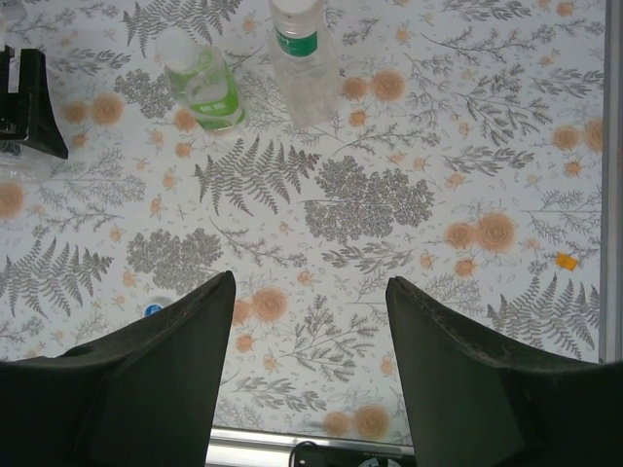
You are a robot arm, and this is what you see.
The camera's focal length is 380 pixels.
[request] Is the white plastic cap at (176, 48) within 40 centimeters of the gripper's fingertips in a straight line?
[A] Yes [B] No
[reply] [A]
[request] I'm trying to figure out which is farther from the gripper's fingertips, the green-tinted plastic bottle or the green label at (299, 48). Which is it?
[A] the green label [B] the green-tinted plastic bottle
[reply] [B]
